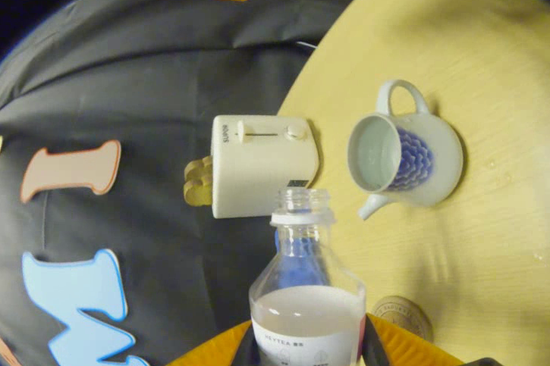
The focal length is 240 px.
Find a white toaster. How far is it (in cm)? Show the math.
Position in the image: (264, 164)
Edge pixels: (212, 166), (319, 166)
Size in the image = 319 - 212 = 107 px
True size ~ 16.2 cm
Depth = focal length * true size / size in the image = 240 * 16.2 / 107 = 36.3 cm
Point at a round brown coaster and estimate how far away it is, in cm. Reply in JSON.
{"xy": [401, 317], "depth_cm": 20.9}
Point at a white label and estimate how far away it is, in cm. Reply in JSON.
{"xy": [309, 335], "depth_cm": 9.4}
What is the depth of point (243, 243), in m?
0.487
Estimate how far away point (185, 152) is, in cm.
47.7
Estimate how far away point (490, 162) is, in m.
0.134
